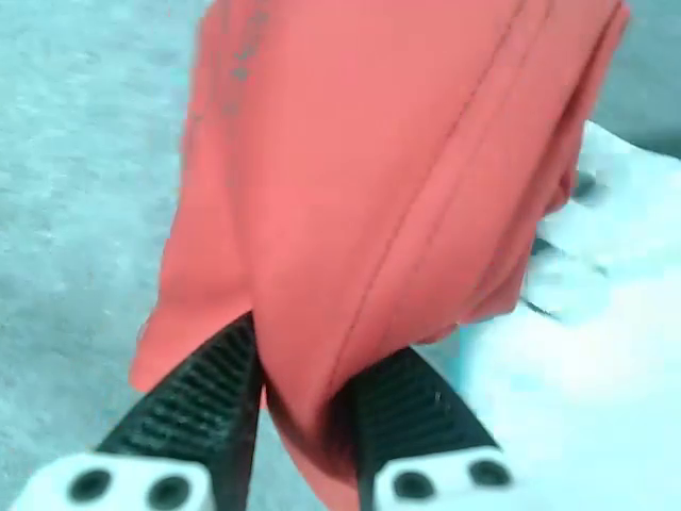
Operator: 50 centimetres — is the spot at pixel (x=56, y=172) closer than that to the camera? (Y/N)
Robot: Y
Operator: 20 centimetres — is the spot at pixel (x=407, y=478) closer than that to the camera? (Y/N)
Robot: Y
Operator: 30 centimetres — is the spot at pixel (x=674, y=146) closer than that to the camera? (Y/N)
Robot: Y
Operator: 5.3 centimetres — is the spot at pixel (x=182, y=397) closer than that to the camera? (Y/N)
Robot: N
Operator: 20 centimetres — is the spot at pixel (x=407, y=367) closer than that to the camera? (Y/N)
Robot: Y
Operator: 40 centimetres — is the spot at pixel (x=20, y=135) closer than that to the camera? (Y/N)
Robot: Y
